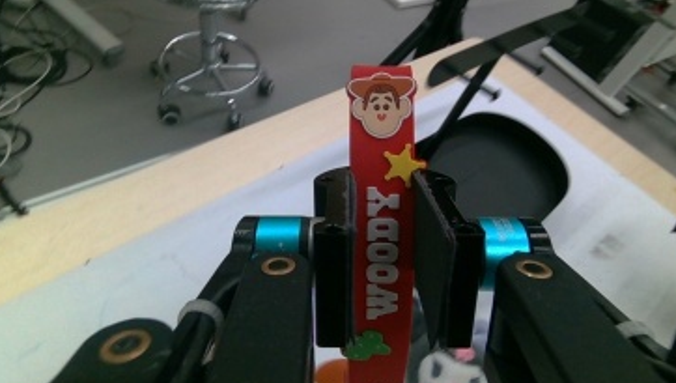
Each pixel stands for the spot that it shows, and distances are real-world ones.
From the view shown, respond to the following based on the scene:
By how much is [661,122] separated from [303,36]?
1754 millimetres

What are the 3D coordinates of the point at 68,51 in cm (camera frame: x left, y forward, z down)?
(91.1, 135.8, -47.4)

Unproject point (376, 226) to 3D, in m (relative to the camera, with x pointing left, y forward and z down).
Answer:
(-0.009, 0.099, 0.009)

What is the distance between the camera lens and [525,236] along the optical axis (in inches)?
3.11

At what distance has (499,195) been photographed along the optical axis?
0.483 m

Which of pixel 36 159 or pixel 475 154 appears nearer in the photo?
pixel 475 154

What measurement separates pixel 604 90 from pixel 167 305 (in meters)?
2.212

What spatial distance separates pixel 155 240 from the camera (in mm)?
362

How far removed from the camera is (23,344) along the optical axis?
29.5 centimetres

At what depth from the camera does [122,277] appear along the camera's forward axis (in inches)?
13.26

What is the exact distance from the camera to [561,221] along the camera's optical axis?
0.481m

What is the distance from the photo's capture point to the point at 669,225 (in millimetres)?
519

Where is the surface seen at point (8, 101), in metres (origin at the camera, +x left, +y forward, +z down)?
(0.968, 1.186, -0.264)

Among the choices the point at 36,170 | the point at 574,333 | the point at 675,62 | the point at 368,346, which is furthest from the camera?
the point at 675,62

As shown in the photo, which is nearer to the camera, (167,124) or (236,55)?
(167,124)

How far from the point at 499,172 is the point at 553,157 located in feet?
0.250

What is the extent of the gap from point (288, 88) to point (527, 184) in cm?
113.1

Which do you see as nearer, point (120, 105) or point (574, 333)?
point (574, 333)

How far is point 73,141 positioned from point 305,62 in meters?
0.850

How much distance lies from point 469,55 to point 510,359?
0.278 metres

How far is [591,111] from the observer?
1860 millimetres

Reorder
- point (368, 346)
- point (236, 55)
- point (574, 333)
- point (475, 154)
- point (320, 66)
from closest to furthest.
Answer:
point (574, 333)
point (368, 346)
point (475, 154)
point (236, 55)
point (320, 66)

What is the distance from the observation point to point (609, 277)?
445mm
